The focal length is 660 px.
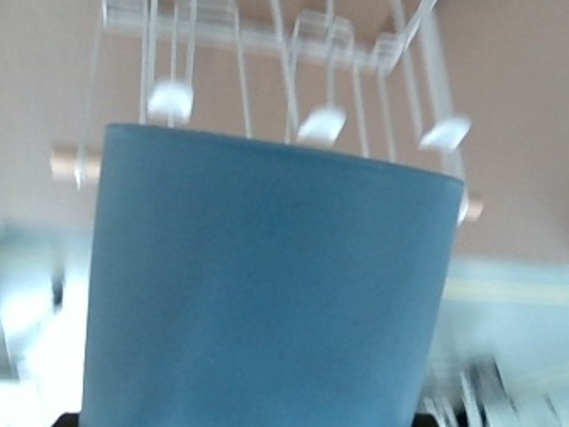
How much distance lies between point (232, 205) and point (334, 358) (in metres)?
0.036

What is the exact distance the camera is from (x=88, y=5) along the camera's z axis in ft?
1.518

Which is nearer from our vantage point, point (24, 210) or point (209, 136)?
point (209, 136)

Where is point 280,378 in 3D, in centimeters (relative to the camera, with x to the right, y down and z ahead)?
(-0.1, 3.1, 12.6)

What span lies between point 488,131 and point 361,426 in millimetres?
548

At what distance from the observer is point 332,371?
12.9 centimetres

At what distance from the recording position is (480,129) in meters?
0.632

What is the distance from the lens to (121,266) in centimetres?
13.3

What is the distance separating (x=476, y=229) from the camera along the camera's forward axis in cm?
84.7

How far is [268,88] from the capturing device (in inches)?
21.93

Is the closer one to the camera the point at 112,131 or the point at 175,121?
the point at 112,131

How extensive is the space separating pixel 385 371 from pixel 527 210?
0.726 meters

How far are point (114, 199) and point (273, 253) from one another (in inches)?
1.42

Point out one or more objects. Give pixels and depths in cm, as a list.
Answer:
- light-blue cup [258, 349]: 12.5 cm
- rack [266, 27]: 49.1 cm

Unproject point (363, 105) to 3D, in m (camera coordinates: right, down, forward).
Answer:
(0.070, -0.096, 0.580)

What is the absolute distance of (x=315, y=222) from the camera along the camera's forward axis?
0.407 ft

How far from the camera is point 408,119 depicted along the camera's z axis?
602 millimetres
